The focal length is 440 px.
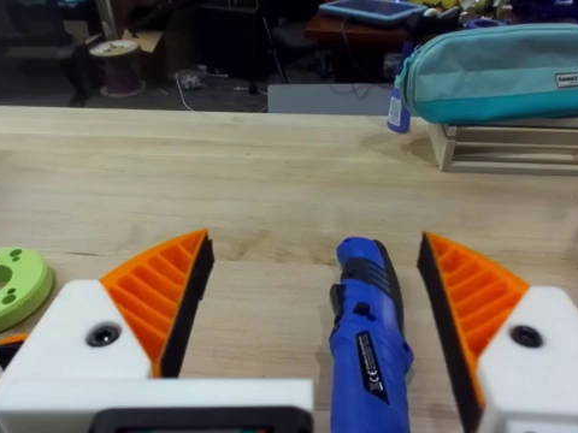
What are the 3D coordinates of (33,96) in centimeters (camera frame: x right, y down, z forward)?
(-108.5, -51.0, 190.5)

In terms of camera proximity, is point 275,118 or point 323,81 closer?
point 275,118

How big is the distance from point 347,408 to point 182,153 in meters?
0.410

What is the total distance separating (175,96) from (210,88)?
10.17 inches

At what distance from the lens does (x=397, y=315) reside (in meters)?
0.316

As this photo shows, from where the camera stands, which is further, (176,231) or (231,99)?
(231,99)

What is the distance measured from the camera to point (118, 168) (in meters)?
0.543

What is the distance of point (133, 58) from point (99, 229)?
287.1 centimetres

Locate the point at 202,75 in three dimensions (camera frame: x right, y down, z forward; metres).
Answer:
(-0.639, -1.056, 3.293)

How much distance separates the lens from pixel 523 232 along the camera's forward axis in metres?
0.430

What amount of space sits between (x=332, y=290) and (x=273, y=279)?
69 mm

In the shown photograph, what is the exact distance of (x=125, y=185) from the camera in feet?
1.687

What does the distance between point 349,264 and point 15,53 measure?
2.151 meters

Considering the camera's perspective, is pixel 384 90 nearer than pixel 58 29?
Yes

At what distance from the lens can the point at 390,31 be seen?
1.345m

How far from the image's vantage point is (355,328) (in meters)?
0.296

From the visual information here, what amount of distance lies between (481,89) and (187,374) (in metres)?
0.417

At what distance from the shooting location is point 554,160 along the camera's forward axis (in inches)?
19.99

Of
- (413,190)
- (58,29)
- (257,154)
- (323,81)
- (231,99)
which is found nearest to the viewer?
(413,190)

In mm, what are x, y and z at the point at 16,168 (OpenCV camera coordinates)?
(-332, -58, 549)

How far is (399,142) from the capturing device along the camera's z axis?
1.901ft

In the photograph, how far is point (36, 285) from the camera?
1.209ft

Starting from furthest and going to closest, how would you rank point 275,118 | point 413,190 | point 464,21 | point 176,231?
point 464,21 → point 275,118 → point 413,190 → point 176,231
